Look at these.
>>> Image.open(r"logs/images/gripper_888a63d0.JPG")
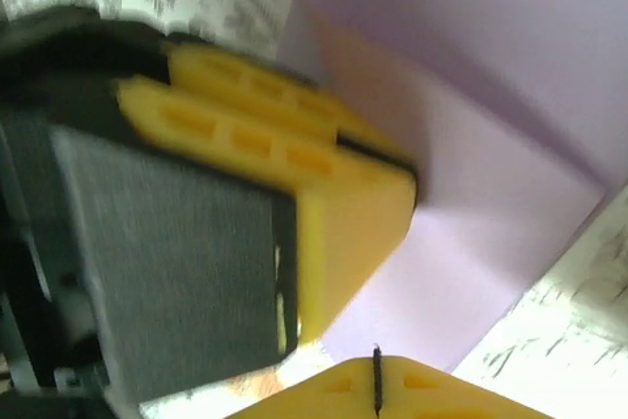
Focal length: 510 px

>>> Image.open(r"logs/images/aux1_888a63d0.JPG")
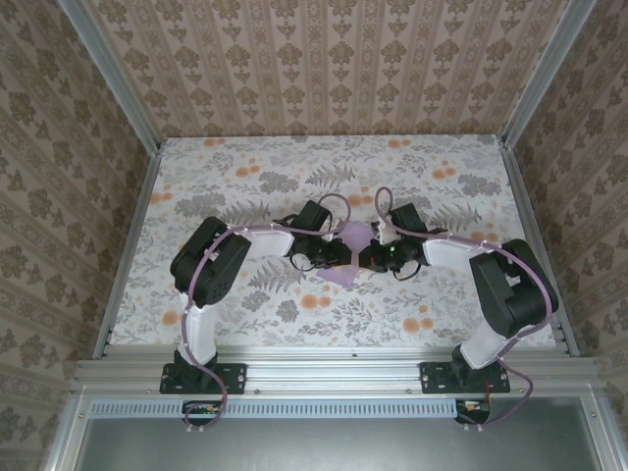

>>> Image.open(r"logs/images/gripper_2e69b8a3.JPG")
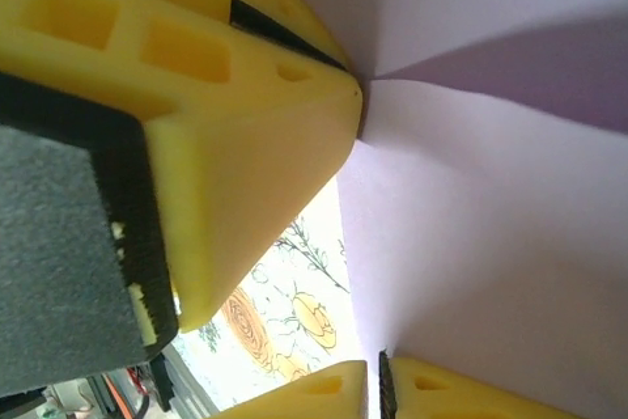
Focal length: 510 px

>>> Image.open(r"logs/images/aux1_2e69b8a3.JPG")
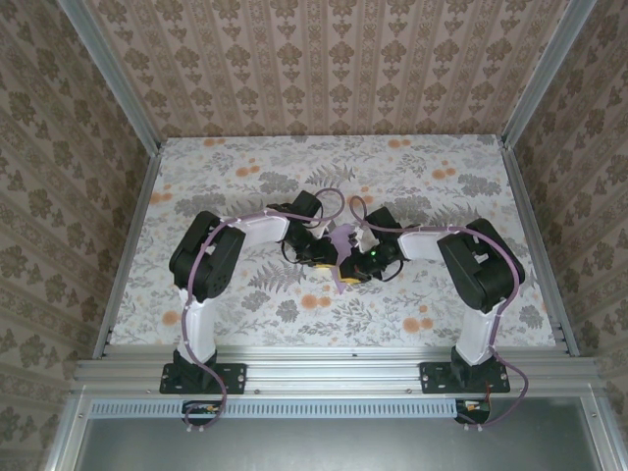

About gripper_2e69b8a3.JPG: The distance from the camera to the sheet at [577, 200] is 0.059 meters.
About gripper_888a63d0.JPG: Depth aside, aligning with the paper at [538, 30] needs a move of 0.031 meters to the right and 0.058 meters up.
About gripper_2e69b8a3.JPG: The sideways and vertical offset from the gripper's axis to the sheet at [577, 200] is 0.023 meters to the right and 0.045 meters up.
